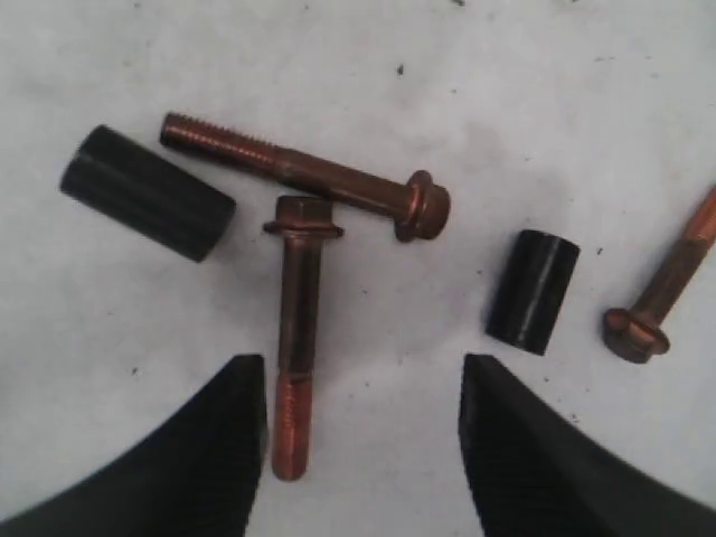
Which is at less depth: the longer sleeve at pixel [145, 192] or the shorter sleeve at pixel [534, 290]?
The longer sleeve.
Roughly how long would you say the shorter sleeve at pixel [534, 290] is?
Approx. 3.4 centimetres.
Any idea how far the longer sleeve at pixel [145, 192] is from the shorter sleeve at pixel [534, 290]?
Approx. 10.6 centimetres.
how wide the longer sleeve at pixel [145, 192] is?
Approx. 1.7 centimetres.
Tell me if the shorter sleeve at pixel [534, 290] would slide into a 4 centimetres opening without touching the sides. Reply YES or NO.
YES.
